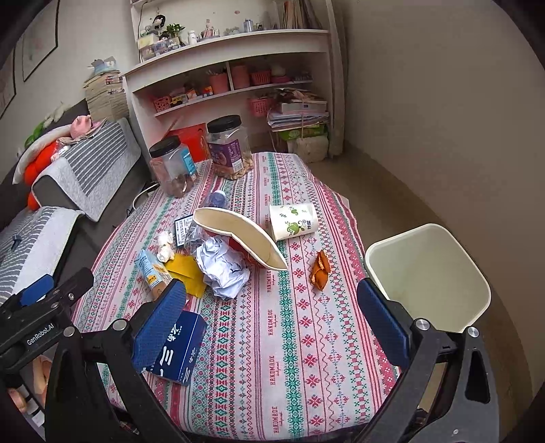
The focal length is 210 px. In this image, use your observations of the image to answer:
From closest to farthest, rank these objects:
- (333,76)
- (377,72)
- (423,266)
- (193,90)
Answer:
1. (423,266)
2. (377,72)
3. (333,76)
4. (193,90)

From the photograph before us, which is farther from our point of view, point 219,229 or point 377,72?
point 377,72

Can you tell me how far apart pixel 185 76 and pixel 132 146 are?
54.9cm

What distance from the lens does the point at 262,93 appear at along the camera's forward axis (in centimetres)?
120.8

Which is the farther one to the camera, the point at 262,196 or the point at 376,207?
the point at 376,207

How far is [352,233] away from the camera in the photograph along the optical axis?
391 mm

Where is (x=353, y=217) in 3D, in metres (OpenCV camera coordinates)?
(0.171, -0.010, 0.425)

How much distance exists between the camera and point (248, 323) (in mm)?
281

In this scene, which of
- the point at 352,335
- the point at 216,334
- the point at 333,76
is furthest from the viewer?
the point at 333,76

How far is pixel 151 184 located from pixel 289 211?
1.165 m

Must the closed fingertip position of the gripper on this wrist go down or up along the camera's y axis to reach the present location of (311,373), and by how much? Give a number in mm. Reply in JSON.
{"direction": "down", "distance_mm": 156}

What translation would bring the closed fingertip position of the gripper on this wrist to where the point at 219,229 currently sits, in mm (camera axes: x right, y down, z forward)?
(-75, -27, 158)

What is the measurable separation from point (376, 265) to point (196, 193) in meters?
0.495

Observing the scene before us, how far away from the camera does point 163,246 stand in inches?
14.37

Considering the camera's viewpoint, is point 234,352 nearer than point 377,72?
Yes

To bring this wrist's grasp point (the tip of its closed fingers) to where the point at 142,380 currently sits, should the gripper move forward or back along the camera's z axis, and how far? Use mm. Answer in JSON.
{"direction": "back", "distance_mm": 88}

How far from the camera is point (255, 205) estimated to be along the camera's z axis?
488mm

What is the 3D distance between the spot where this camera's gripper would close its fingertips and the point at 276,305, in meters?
0.191

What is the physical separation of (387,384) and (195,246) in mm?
380

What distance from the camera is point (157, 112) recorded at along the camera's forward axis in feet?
3.320

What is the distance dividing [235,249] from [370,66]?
0.997 m

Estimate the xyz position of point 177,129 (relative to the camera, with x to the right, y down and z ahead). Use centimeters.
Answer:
(-63.3, -61.6, 119.2)

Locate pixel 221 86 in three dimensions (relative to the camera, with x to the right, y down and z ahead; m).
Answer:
(-0.300, -0.804, 1.025)

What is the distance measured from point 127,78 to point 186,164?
692mm

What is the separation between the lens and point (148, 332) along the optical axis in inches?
2.58

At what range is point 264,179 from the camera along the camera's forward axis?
0.553 meters

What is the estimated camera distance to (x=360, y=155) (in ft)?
3.435
